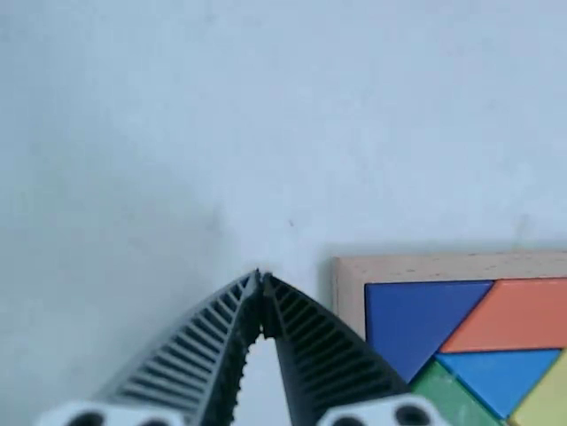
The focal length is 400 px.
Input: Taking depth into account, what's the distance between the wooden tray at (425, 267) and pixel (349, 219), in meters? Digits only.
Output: 0.034
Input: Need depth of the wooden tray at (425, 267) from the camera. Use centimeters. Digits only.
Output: 15.3
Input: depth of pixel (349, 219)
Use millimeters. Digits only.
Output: 157
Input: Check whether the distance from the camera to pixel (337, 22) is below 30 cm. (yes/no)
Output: yes
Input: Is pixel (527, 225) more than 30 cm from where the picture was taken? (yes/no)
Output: no
